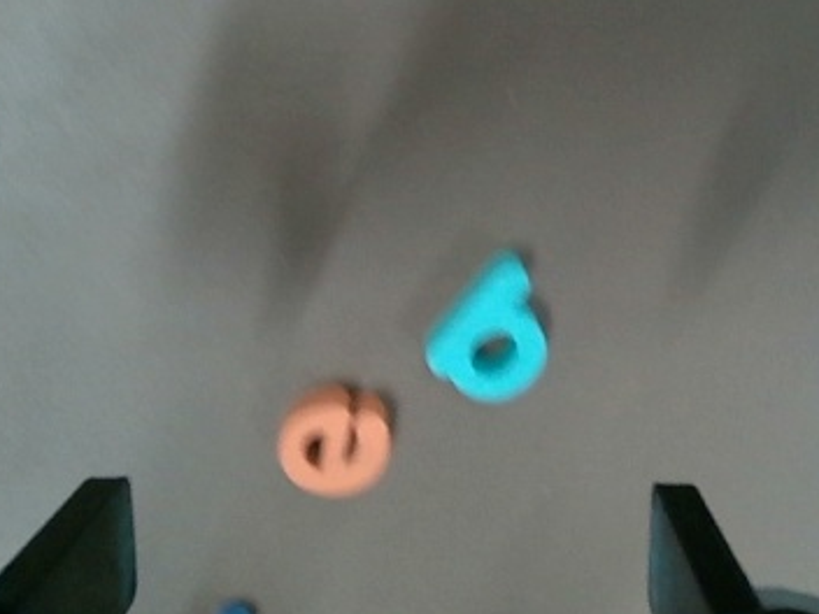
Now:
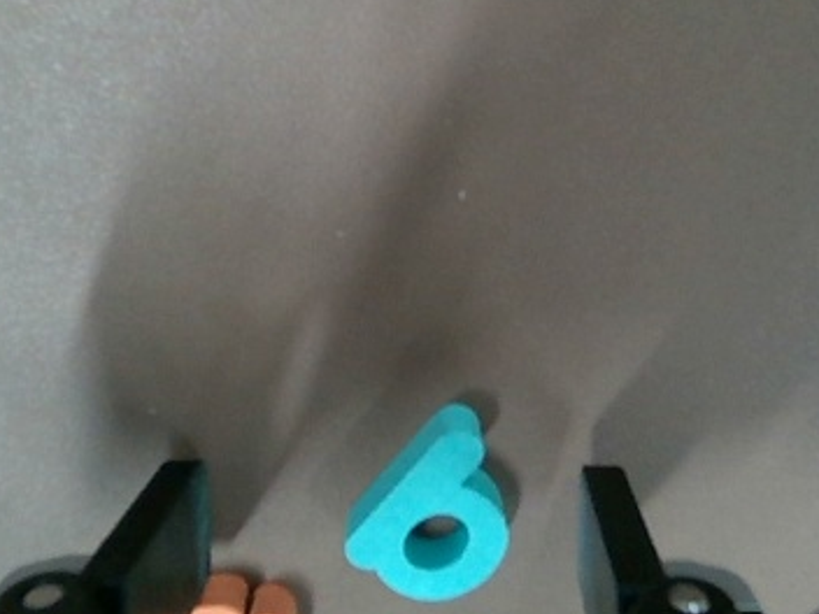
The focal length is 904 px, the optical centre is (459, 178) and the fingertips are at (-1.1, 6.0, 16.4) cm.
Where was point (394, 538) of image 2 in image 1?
[461, 350]
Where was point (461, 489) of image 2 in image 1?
[511, 311]
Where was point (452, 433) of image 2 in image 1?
[504, 268]
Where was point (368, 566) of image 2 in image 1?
[443, 373]
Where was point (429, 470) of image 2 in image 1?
[485, 298]
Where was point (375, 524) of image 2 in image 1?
[446, 339]
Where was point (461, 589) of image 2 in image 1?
[514, 390]
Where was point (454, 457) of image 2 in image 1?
[505, 288]
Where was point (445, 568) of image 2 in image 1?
[501, 374]
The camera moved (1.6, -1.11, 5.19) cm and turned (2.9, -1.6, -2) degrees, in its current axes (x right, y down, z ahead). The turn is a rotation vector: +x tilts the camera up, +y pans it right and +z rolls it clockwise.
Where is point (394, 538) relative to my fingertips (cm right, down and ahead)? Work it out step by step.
Match in image 1: (461, 350)
Lens distortion: small
Corrected for the turn = (461, 350) rotated by (-2.9, 1.6, 2) degrees = (480, 398)
Disparity in y = 398 - 538 = -140 px
Pixels from centre = 398 - 178 = 220 px
Depth = (focal length · move down - pixels from centre · move ahead) / disparity = (904 · (-1.11) - 220 · 5.19) / (-140) = (-1003.44 - 1141.8) / (-140) = -2145.24 / (-140) = 15.3 cm
Right of the camera = (x - centre x) · depth / focal length = (394 - 459) · 15.3 / 904 = -1.1 cm
Down from the camera = (y - centre y) · depth / focal length = (538 - 178) · 15.3 / 904 = 6.1 cm
From the fingertips = (right, down, depth) - fingertips = (-1.1, 6.1, 15.3) - (-1.1, 6.0, 16.4) = (0.0, 0.1, -1.1) cm
Would the fingertips close on that exact spot? yes
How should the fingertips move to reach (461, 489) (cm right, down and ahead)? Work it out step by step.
Match in image 1: (511, 311)
Lens distortion: small
Corrected for the turn = (511, 311) rotated by (-2.9, 1.6, 2) degrees = (531, 361)
Disparity in y = 361 - 489 = -128 px
Pixels from centre = 361 - 178 = 183 px
Depth = (focal length · move down - pixels from centre · move ahead) / disparity = (904 · (-1.11) - 183 · 5.19) / (-128) = (-1003.44 - 949.77) / (-128) = -1953.21 / (-128) = 15.3 cm
Right of the camera = (x - centre x) · depth / focal length = (461 - 459) · 15.3 / 904 = 0.0 cm
Down from the camera = (y - centre y) · depth / focal length = (489 - 178) · 15.3 / 904 = 5.3 cm
From the fingertips = (right, down, depth) - fingertips = (0.0, 5.3, 15.3) - (-1.1, 6.0, 16.4) = (1.1, -0.7, -1.1) cm
Would the fingertips close on that exact spot? yes
